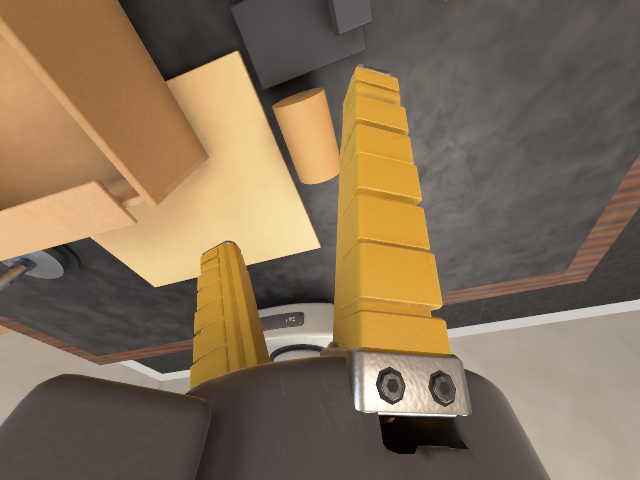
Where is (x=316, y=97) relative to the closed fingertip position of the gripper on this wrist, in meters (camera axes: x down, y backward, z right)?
(-0.134, -0.090, -0.006)

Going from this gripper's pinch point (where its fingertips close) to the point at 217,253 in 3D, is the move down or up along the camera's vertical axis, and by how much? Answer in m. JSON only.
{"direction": "down", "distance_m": 0.019}

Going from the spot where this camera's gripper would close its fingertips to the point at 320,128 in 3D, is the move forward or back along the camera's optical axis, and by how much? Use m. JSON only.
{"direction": "forward", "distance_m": 0.106}

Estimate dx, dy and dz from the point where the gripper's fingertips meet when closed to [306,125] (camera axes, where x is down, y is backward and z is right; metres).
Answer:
(-0.110, -0.099, -0.017)

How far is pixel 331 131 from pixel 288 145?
0.052m

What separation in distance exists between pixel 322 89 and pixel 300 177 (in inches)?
3.89

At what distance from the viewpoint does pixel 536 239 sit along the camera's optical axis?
0.437 m

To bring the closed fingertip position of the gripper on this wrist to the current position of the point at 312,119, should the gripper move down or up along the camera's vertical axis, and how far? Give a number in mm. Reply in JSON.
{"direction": "up", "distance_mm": 115}

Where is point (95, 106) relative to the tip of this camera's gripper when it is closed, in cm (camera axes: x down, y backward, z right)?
(-9.0, -3.1, -17.3)

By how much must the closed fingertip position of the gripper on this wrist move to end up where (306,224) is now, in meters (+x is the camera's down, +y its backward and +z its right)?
(-0.016, -0.251, -0.026)

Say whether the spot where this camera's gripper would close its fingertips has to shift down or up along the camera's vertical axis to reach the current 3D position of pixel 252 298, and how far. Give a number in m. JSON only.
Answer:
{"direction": "down", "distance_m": 0.041}

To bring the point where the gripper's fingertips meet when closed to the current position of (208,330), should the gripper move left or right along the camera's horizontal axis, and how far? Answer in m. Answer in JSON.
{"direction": "left", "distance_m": 0.049}

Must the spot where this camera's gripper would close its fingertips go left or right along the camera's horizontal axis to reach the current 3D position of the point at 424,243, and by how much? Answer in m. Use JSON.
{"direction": "right", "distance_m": 0.020}

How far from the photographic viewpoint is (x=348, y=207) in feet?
0.199

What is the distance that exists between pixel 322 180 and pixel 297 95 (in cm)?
9.8

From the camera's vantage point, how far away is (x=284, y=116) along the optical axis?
0.238 meters

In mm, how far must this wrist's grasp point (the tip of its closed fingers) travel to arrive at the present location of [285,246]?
292

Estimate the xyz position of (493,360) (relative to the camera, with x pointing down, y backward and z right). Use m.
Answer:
(1.107, -2.085, 1.593)

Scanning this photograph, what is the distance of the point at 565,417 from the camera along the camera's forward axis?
1.708m

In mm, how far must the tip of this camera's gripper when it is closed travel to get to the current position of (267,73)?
212
